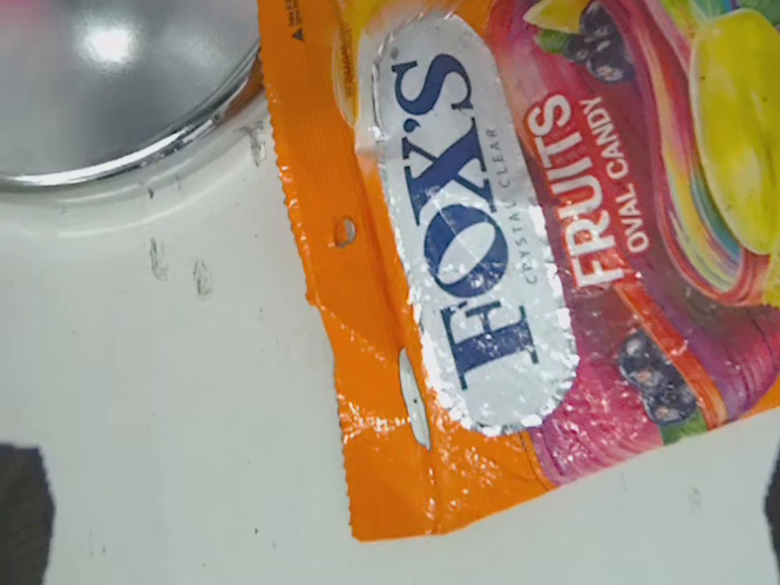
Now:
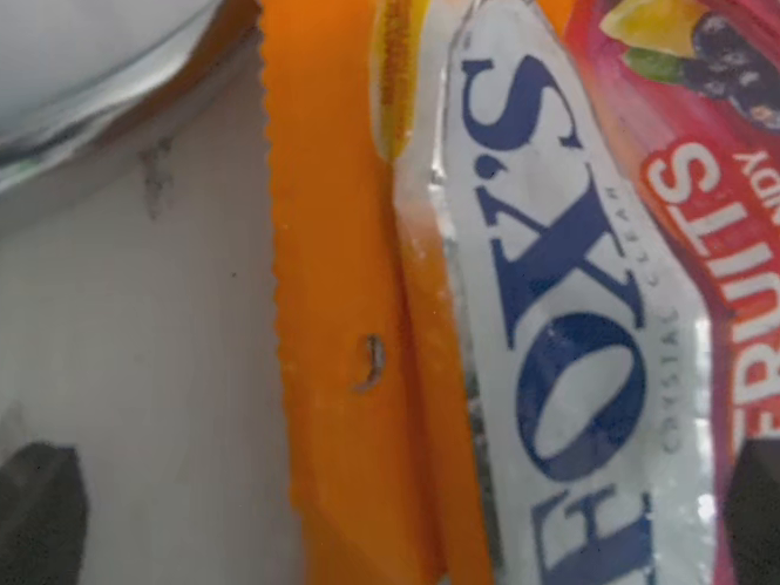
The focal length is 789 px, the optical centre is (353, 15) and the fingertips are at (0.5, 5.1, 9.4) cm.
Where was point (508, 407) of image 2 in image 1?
[419, 255]
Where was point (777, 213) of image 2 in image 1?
[600, 137]
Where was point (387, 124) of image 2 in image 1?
[350, 107]
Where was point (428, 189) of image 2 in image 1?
[369, 142]
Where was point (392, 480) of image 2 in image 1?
[361, 295]
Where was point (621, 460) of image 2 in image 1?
[500, 287]
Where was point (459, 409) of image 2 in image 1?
[394, 256]
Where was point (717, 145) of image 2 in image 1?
[571, 95]
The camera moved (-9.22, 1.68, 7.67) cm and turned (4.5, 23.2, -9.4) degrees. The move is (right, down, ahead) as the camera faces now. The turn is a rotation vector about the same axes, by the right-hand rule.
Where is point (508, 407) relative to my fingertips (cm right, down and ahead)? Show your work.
In image 1: (419, 255)
Lens distortion: small
Corrected for the turn = (419, 255) rotated by (-4.5, -23.2, 9.4) degrees = (38, 323)
Shift in x = 38 − 508 = -470 px
Pixels from centre = 38 − 353 = -315 px
Depth = (focal length × move right − pixels from centre × move ahead) ÷ shift = (789 × (-9.22) − (-315) × 7.67) ÷ (-470) = (-7274.58 − (-2416.05)) ÷ (-470) = -4858.53 ÷ (-470) = 10.3 cm
Right of the camera ≈ 2.0 cm
Down from the camera ≈ 4.8 cm
From the fingertips = (right, down, depth) − fingertips = (2.0, 4.8, 10.3) − (0.5, 5.1, 9.4) = (1.5, -0.3, 0.9) cm
Between the fingers? maybe
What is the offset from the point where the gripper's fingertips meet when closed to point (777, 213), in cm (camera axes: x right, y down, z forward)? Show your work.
In image 1: (600, 137)
Lens distortion: small
Corrected for the turn = (600, 137) rotated by (-4.5, -23.2, 9.4) degrees = (247, 208)
Shift in x = 247 − 777 = -530 px
Pixels from centre = 247 − 353 = -106 px
Depth = (focal length × move right − pixels from centre × move ahead) ÷ shift = (789 × (-9.22) − (-106) × 7.67) ÷ (-530) = (-7274.58 − (-813.02)) ÷ (-530) = -6461.56 ÷ (-530) = 12.2 cm
Right of the camera ≈ 6.5 cm
Down from the camera ≈ 2.9 cm
From the fingertips = (right, down, depth) − fingertips = (6.5, 2.9, 12.2) − (0.5, 5.1, 9.4) = (6.0, -2.2, 2.8) cm
Between the fingers? no
